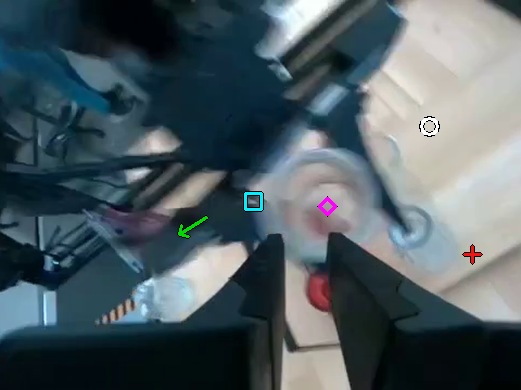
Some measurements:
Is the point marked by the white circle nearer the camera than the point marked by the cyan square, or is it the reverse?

The point marked by the cyan square.

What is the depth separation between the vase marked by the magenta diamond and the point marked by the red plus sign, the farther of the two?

Approximately 17.7 cm.

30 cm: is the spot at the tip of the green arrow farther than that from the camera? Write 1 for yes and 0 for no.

0

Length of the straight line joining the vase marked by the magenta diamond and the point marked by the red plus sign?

Approximately 26.4 cm.

